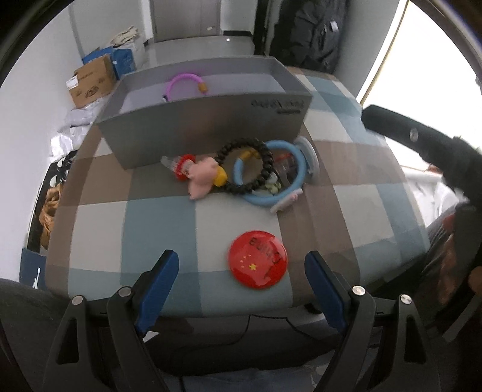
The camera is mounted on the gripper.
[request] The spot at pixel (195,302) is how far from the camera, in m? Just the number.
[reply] 0.110
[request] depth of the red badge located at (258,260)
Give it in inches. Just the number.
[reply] 4.7
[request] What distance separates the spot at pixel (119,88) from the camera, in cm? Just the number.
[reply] 13.2
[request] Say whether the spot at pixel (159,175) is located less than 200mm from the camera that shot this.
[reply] Yes.
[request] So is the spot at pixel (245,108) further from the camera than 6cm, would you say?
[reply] Yes.
